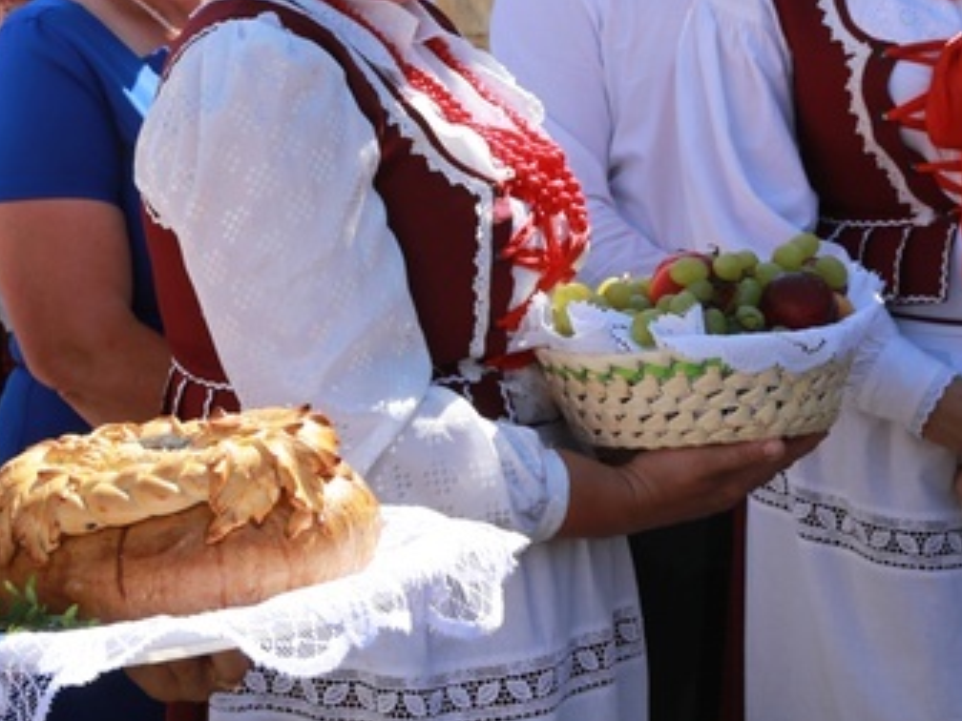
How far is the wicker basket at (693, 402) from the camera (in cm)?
252.7
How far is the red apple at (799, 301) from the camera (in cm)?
263.5
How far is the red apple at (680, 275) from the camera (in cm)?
270.9
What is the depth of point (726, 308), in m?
2.564
